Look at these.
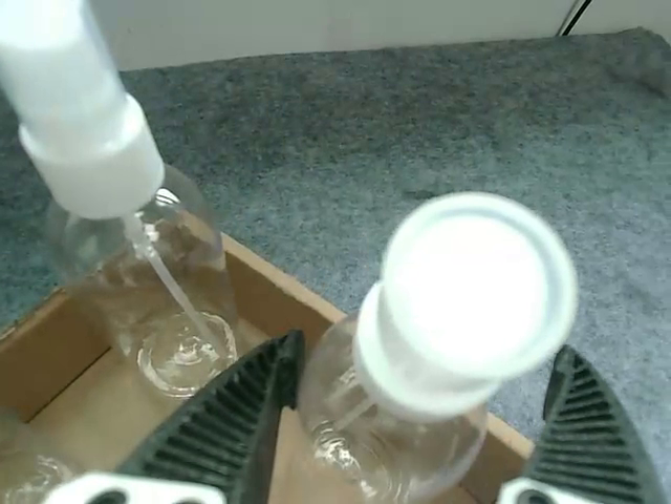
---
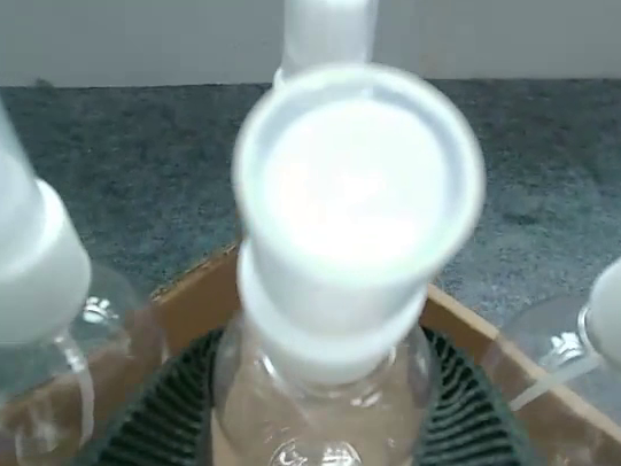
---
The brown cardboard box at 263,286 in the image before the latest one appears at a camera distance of 17.1 cm.
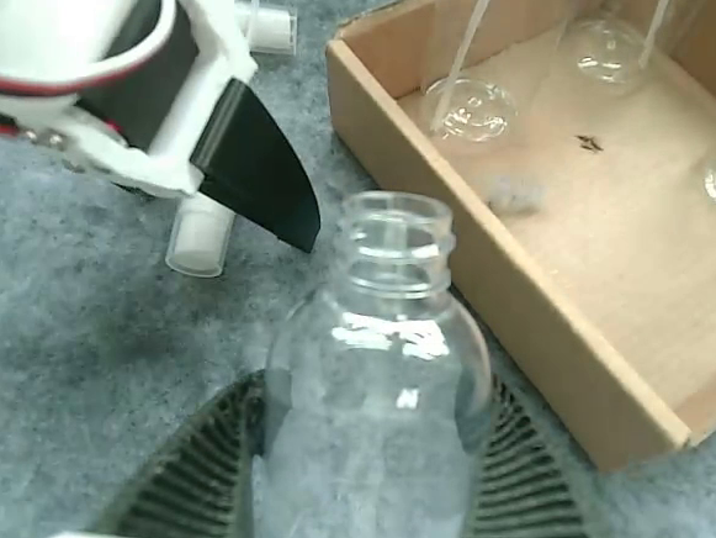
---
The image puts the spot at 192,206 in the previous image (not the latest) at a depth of 25.2 cm.
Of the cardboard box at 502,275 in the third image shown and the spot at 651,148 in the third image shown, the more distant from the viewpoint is the spot at 651,148 in the third image shown.
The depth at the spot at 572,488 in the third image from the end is 7.4 cm.
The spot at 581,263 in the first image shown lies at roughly 23.7 cm from the camera.
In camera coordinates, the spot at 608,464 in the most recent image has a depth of 15.3 cm.
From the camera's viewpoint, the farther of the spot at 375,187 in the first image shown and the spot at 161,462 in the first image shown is the spot at 375,187 in the first image shown.
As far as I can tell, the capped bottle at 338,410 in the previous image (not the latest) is 9.1 cm from the camera.
